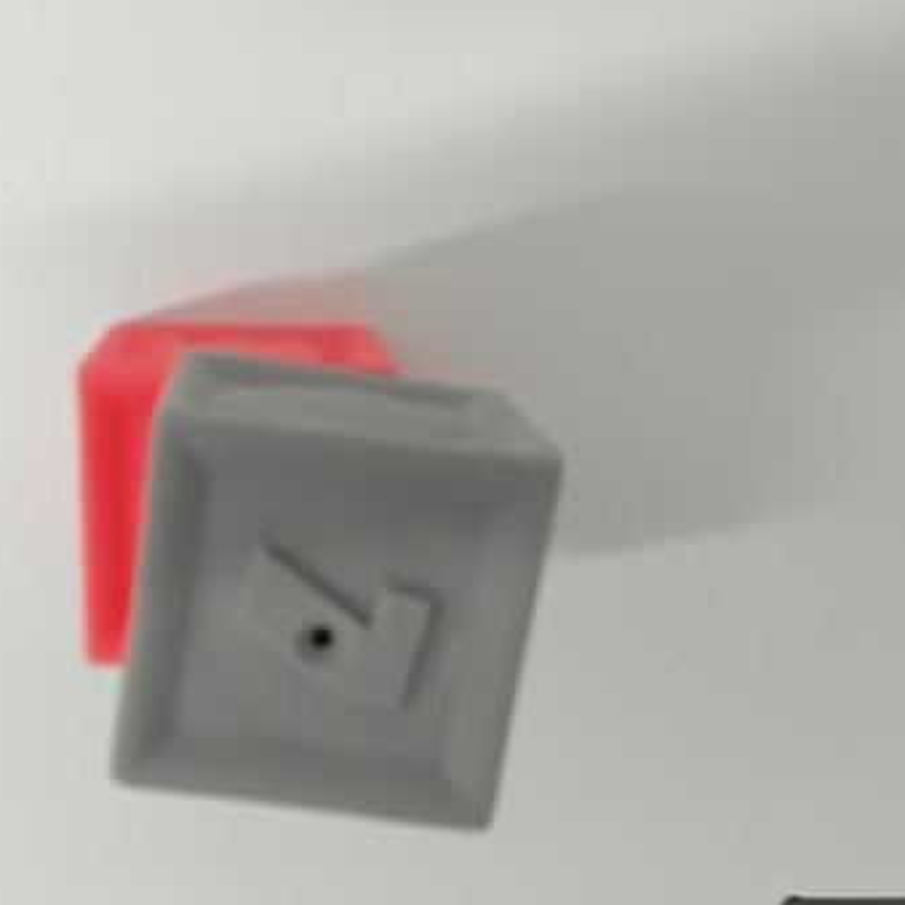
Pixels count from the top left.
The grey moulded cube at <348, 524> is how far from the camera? 17.8 cm.
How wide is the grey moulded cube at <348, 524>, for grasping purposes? 5.2 cm.
